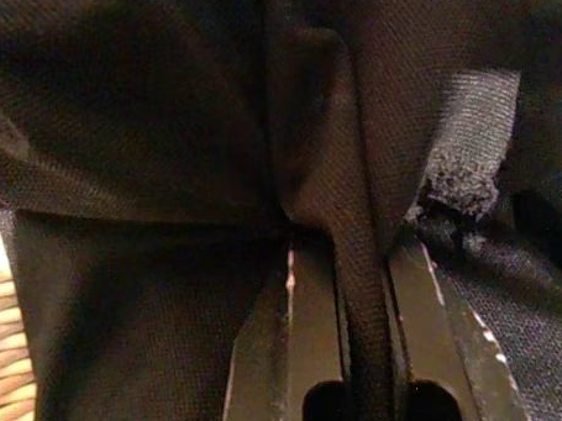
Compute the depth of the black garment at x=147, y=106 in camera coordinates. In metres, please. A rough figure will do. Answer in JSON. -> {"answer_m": 0.09}
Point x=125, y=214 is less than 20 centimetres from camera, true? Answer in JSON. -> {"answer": true}
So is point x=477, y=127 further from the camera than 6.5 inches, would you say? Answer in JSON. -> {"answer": false}
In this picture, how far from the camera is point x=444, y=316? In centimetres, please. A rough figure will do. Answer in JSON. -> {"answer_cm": 8}
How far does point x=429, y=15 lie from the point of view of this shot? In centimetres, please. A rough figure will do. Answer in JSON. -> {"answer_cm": 9}
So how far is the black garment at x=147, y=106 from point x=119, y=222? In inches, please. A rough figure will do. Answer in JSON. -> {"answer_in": 1}
